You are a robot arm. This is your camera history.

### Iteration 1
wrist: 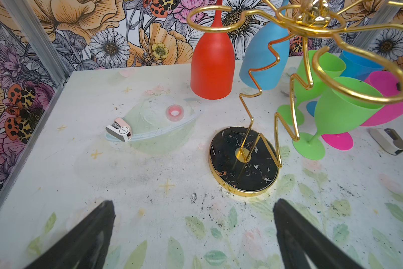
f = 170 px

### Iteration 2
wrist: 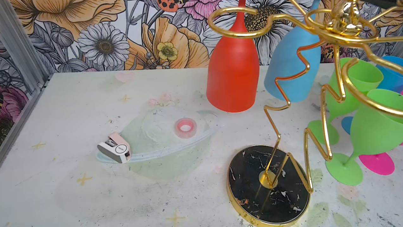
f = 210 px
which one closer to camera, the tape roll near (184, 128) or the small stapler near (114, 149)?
the small stapler

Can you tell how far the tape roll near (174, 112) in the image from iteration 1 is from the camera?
around 47.8 cm

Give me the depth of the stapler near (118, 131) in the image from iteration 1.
around 40.6 cm

